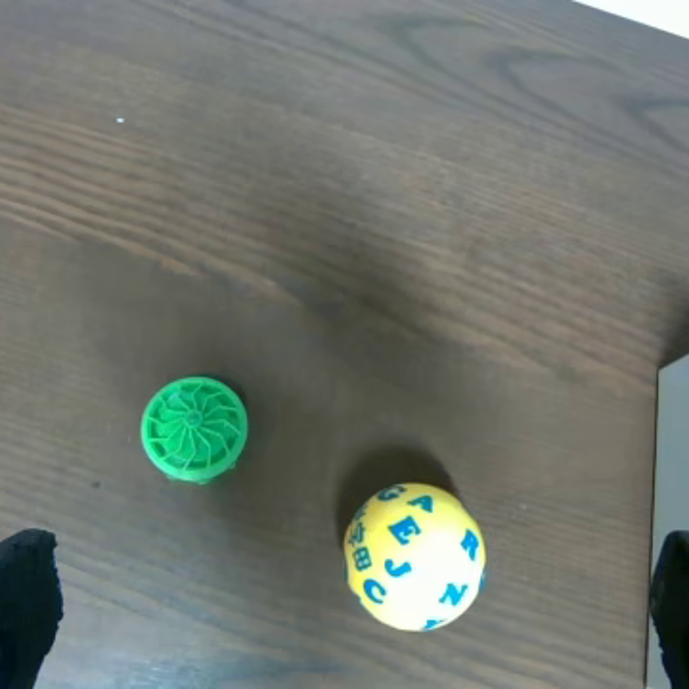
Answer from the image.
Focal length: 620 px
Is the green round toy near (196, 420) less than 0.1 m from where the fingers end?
No

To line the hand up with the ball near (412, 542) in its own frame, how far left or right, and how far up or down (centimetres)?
Right: 2.8 cm and down: 12.1 cm

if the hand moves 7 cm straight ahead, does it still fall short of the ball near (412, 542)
Yes

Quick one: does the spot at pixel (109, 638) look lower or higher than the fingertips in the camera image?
Lower

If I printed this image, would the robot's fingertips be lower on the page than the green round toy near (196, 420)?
Yes

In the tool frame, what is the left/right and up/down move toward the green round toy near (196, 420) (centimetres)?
Left: 7.4 cm and down: 9.6 cm

